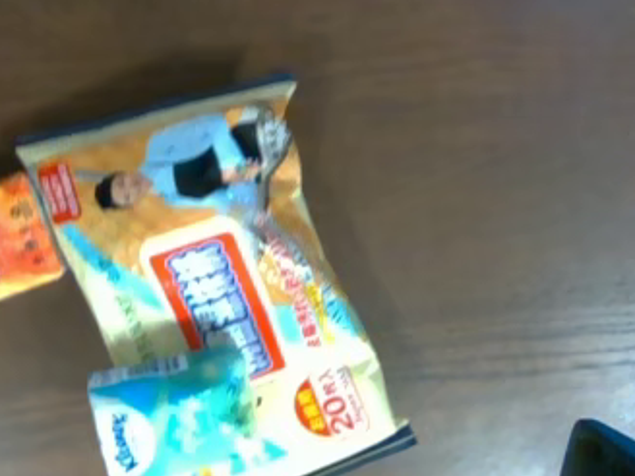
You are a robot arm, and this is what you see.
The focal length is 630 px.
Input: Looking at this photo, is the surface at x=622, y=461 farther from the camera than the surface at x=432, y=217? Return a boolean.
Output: False
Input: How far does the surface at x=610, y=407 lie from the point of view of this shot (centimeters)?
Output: 39.2 centimetres.
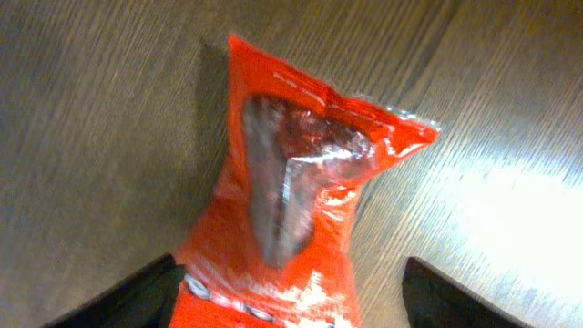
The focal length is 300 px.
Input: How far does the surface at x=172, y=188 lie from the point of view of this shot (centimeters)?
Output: 17.8 centimetres.
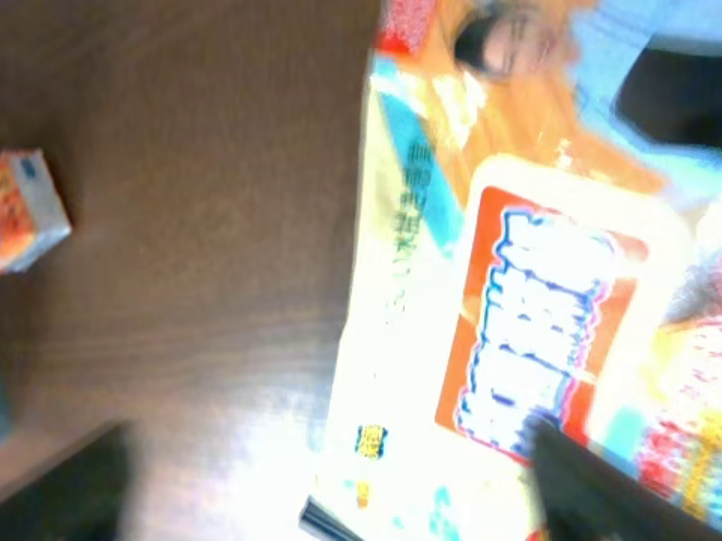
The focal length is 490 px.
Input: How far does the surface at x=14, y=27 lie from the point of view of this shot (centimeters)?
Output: 27.1 centimetres.
